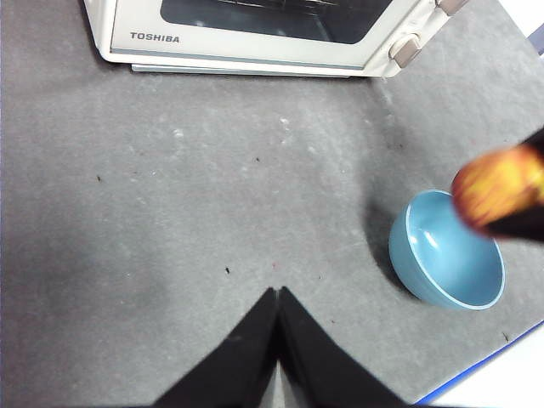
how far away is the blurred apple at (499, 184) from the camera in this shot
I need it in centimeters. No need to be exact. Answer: The blurred apple at (499, 184) has a depth from the camera of 27 centimeters.
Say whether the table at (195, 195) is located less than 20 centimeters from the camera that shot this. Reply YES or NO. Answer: NO
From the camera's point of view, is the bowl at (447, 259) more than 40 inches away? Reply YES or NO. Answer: NO
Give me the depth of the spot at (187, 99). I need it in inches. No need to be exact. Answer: From the viewpoint of this photo, the spot at (187, 99) is 15 inches away.
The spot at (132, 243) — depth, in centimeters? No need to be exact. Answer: Looking through the camera, the spot at (132, 243) is about 30 centimeters away.
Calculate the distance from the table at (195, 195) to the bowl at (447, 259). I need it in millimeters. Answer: The Euclidean distance from the table at (195, 195) to the bowl at (447, 259) measures 281 millimeters.
